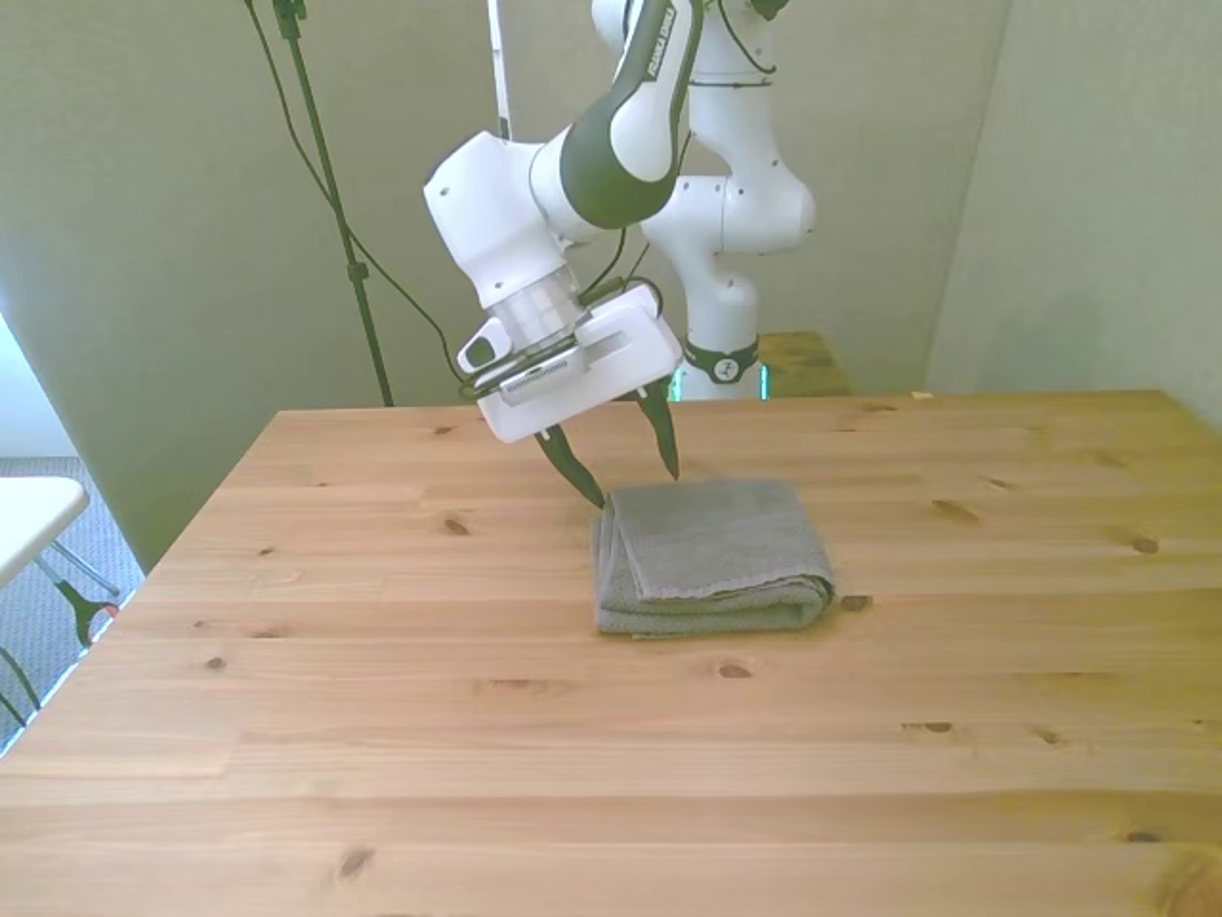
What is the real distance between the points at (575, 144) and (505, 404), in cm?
24.5
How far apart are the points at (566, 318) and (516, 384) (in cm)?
9.1
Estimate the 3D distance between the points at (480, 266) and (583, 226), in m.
0.095
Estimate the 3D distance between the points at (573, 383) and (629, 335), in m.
0.071
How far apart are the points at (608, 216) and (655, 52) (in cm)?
14.8
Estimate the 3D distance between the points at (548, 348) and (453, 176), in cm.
16.1
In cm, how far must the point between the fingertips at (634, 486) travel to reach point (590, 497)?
4.5
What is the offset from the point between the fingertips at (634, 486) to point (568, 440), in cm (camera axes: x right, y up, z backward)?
-6.6, 4.5, 0.2
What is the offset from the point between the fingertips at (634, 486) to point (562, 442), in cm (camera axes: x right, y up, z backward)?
-7.1, 4.3, 1.4
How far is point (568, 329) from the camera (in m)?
0.676
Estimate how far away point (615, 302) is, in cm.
65.6
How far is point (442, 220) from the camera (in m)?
0.638
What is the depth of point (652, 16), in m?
0.640
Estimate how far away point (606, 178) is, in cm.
59.5
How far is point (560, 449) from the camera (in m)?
0.738
